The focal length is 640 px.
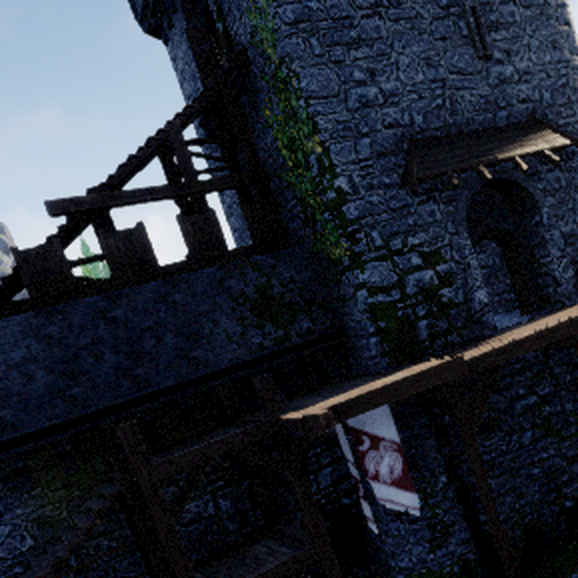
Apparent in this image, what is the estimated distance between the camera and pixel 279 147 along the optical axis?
62.6ft

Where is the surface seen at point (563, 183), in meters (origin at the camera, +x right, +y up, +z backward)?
(8.46, 3.22, -19.47)

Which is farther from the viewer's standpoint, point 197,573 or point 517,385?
point 517,385

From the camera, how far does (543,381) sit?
17.4 m

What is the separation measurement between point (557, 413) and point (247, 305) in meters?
9.26

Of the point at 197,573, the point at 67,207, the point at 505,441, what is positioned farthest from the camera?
the point at 67,207

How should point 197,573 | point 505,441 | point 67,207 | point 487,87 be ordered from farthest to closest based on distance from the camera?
point 487,87
point 67,207
point 505,441
point 197,573

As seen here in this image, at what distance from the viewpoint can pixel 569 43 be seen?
2037cm

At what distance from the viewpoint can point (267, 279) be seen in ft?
59.7

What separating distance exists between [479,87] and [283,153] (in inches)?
234

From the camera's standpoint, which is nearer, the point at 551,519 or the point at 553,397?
the point at 551,519

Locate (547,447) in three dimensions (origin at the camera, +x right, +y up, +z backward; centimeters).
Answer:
(726, -441, -1672)

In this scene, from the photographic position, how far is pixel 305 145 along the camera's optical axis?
58.1 feet

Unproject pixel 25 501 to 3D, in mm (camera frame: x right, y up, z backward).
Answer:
(-6036, -5003, -15354)

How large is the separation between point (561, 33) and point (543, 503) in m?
14.3

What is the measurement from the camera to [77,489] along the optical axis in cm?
1579

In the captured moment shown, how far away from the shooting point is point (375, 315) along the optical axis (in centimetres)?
1692

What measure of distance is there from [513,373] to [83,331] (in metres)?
11.2

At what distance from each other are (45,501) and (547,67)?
18.5 meters

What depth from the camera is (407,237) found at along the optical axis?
17484mm

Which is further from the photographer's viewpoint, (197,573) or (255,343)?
(255,343)

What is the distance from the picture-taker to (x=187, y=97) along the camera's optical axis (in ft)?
85.8

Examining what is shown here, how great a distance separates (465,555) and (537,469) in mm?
3446
